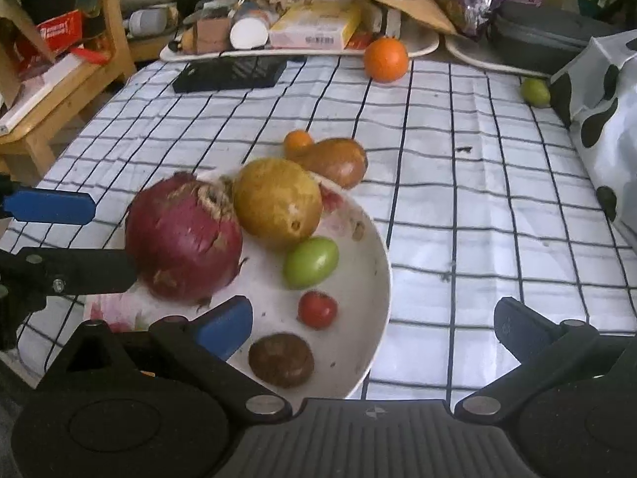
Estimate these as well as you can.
> Working right-to-left across the frame, which of the lime and the yellow pear seen at 276,202 gets handled last, the yellow pear seen at 276,202 or the lime?
1. the yellow pear 2. the lime
1. the yellow pear
> From the camera's view, would pushing the lime on its right side make it slide toward the green fruit seen at 310,261?
1. yes 2. no
1. yes
